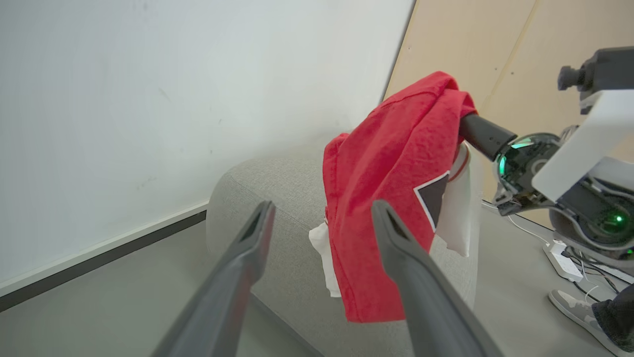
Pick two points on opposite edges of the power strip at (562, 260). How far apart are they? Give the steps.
Physical size ≈ 18.9 cm
Edge pixels: (552, 244), (575, 281)
Size in pixels = √((575 - 552)² + (281 - 244)²) = 44 px
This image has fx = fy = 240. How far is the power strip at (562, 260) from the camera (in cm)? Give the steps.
Depth = focal length · physical size / size in pixels = 240 · 18.9 / 44 = 103.1 cm
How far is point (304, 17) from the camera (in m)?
0.807
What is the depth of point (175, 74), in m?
0.566
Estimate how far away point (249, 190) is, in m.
0.497
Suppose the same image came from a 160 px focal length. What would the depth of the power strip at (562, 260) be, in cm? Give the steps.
Depth = focal length · physical size / size in pixels = 160 · 18.9 / 44 = 68.7 cm
